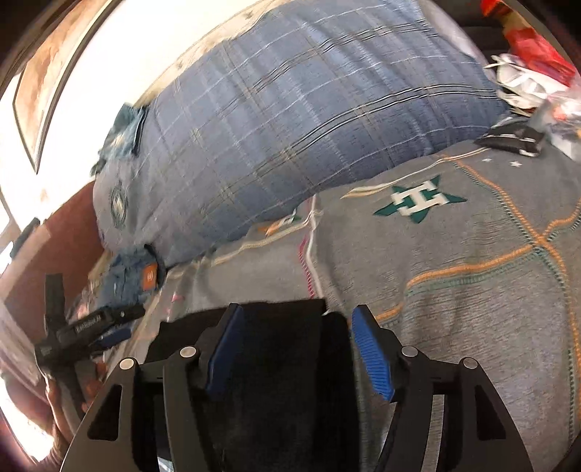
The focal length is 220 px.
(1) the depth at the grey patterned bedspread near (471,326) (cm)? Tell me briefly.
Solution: It's 10.9 cm away.
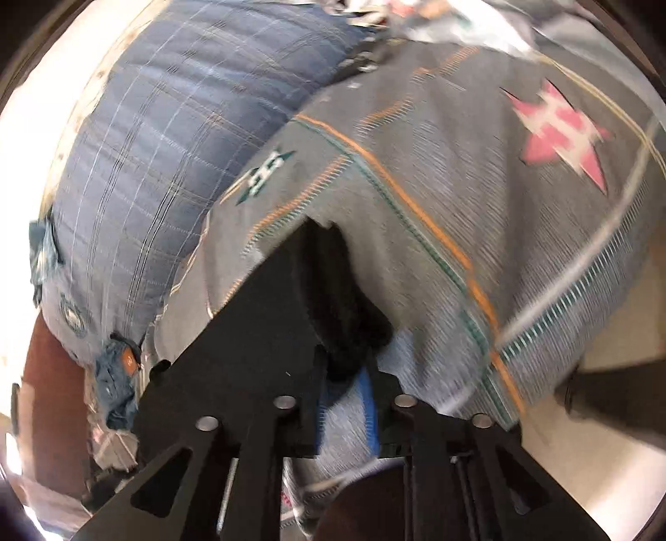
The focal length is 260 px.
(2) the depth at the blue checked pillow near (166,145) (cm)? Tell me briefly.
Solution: It's 36.0 cm away.
